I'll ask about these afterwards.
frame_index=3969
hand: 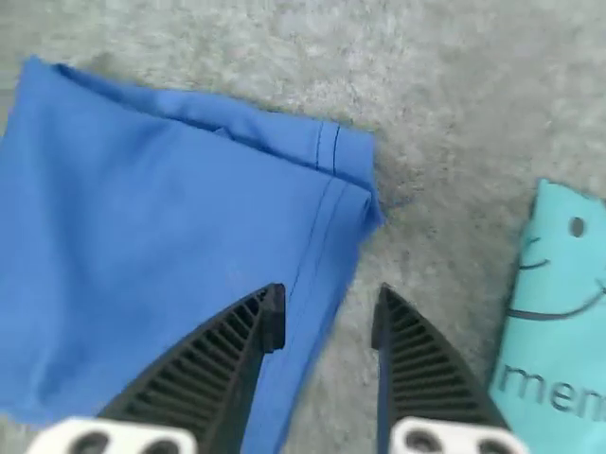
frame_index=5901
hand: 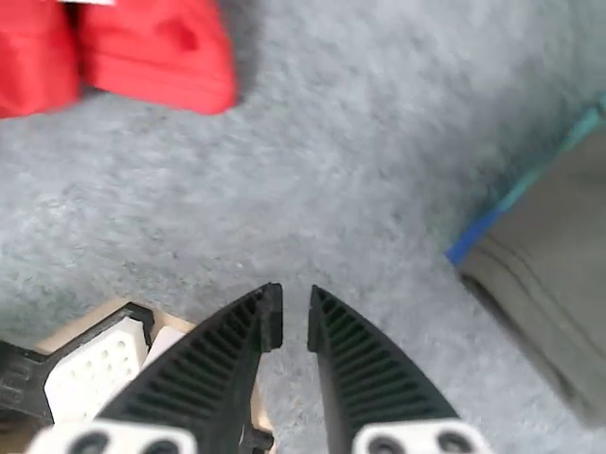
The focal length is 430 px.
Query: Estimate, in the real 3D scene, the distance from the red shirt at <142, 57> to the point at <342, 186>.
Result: Approximately 107mm
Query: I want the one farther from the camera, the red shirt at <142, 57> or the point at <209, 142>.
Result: The point at <209, 142>
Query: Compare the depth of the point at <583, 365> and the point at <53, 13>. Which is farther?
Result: The point at <583, 365>
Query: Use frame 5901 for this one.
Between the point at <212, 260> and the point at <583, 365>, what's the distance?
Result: Approximately 182mm
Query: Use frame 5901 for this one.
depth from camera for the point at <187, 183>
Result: Approximately 212mm
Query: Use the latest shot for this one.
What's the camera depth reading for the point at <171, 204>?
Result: Approximately 215mm
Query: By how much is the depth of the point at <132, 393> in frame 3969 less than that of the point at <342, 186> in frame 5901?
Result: 135mm
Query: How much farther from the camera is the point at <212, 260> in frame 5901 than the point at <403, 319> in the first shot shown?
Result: 110mm
